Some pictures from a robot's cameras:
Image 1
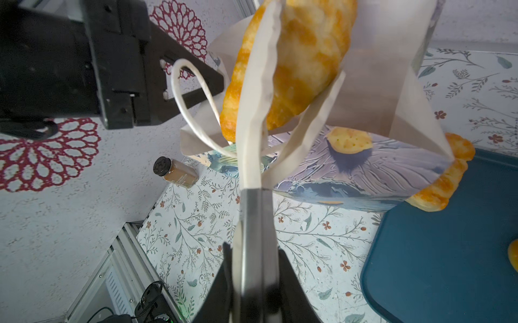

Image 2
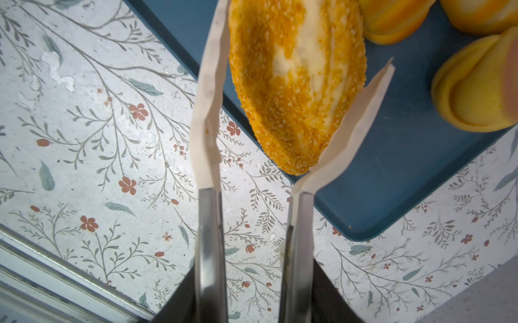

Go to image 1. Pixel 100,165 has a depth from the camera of forty-five centimetres.
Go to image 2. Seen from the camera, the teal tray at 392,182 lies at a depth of twenty-two centimetres.
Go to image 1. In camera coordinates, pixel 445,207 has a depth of twenty-seven centimetres.
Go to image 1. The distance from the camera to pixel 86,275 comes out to fifty-two centimetres.
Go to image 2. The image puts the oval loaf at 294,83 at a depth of eleven centimetres.
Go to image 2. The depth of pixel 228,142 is nineteen centimetres.
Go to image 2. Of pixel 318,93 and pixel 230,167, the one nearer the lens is pixel 318,93.
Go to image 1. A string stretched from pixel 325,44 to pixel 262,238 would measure ten centimetres.
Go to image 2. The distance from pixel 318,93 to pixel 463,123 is fourteen centimetres.
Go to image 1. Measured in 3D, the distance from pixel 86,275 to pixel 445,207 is eighty-five centimetres.
